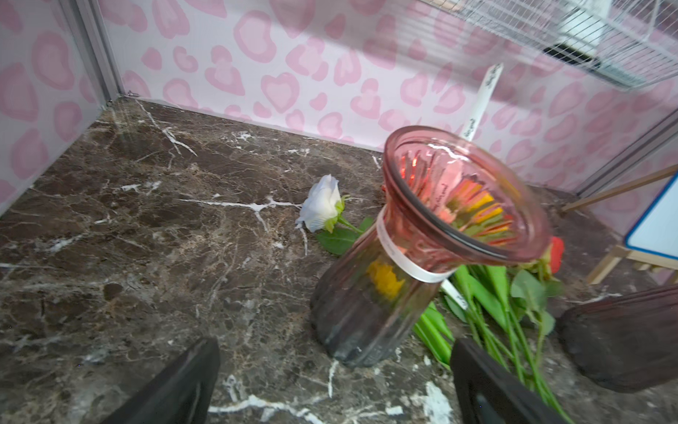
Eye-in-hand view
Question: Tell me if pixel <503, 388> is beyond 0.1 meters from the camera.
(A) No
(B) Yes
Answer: A

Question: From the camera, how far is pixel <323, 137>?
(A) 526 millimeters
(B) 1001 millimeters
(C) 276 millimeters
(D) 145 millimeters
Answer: A

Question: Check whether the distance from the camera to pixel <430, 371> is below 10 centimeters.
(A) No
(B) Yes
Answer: A

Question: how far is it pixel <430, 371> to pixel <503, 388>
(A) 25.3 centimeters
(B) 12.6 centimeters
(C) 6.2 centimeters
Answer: A

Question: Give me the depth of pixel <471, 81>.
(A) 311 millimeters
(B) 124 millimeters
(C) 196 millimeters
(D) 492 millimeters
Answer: D

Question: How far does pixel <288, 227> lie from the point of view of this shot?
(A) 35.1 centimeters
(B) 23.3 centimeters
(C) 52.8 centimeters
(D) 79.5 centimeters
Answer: A

